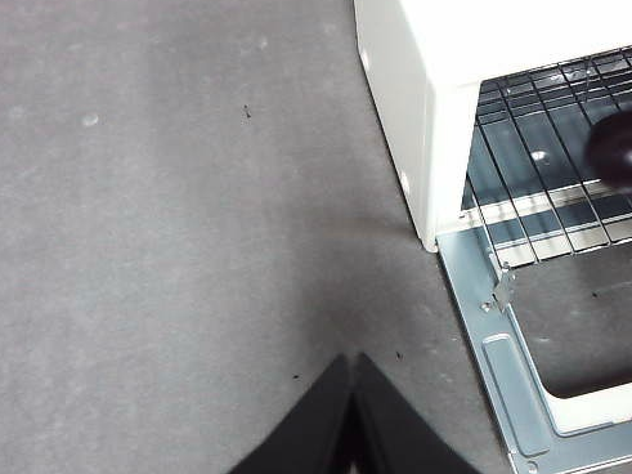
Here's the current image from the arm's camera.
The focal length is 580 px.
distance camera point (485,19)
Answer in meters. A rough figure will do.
Roughly 0.26 m from the viewpoint.

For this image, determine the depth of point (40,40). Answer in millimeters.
Approximately 617 mm.

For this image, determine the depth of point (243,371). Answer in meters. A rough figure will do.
Around 0.42 m.

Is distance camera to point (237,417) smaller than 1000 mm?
Yes.

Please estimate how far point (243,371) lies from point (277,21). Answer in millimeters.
It's about 355 mm.

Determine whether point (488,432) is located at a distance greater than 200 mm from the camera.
Yes.

